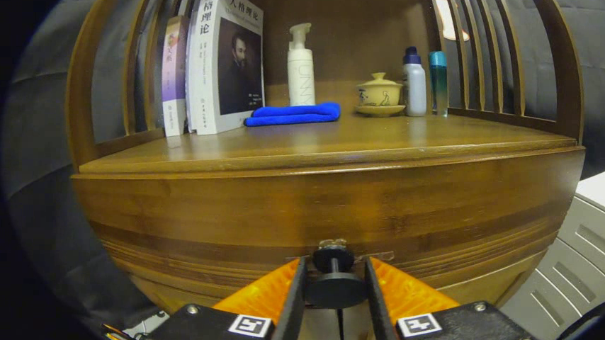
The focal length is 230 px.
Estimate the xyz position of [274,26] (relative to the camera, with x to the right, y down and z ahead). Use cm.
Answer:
(-7.4, -35.3, 41.0)

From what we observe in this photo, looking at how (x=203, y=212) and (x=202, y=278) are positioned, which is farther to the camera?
(x=202, y=278)

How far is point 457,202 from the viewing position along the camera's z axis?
0.132m

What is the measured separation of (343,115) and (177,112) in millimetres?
282

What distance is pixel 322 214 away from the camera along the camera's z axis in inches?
5.55

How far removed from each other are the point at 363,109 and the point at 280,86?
199mm

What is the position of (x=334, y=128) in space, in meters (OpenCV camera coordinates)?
(0.034, -0.051, 0.243)

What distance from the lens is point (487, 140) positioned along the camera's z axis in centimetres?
13.2

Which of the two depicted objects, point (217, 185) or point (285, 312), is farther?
point (217, 185)

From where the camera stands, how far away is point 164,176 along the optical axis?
147 mm

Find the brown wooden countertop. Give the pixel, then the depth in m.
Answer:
[328,146], 0.152 m

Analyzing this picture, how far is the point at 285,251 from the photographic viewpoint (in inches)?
5.95

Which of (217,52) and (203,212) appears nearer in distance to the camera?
(203,212)

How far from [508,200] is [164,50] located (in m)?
0.492

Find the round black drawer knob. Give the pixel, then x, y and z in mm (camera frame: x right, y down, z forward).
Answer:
(335, 285), at (16, 73, 112)

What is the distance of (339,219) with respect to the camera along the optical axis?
0.141 meters

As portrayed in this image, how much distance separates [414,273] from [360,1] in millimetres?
573

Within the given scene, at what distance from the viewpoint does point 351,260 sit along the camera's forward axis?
0.138 m

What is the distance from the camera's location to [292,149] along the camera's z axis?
6.09 inches
